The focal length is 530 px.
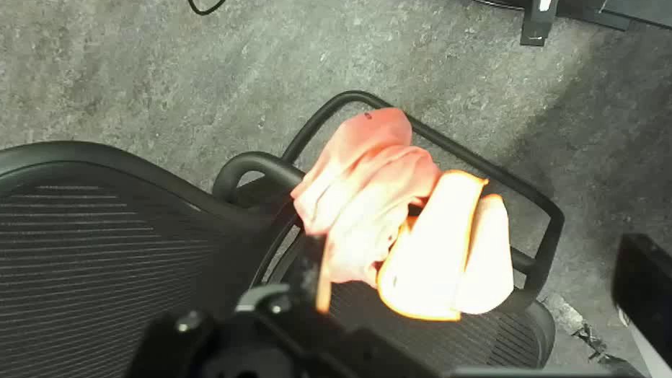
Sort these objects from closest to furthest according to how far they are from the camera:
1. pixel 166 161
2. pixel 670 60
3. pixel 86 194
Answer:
pixel 86 194 < pixel 670 60 < pixel 166 161

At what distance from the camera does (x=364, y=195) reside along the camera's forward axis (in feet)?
1.826

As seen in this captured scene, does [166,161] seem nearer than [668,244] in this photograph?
No

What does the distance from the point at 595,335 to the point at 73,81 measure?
153.3 centimetres

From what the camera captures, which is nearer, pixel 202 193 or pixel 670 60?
pixel 202 193

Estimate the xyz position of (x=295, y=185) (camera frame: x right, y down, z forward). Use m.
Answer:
(-0.045, -0.004, 0.590)

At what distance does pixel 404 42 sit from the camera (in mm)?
1177

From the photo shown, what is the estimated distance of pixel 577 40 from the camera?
1.065m

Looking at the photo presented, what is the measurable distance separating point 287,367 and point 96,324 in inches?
22.68

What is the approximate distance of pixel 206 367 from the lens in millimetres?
103

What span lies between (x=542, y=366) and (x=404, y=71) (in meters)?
0.684

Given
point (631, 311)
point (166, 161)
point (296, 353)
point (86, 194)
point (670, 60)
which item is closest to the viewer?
point (296, 353)

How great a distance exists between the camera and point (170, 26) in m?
1.413

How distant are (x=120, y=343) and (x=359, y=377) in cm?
66.3

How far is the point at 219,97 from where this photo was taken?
138.6 cm

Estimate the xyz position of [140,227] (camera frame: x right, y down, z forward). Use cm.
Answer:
(-19.5, 3.9, 54.2)

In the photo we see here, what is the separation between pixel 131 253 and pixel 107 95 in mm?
1103

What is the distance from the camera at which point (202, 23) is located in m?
1.360

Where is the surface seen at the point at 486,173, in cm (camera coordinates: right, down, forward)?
(33.0, -3.4, 114.3)

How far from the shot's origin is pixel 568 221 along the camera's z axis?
113.6cm

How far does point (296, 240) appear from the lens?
0.945 meters

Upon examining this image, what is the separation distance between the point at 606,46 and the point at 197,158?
1.036 metres

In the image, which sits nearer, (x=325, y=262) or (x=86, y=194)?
(x=86, y=194)
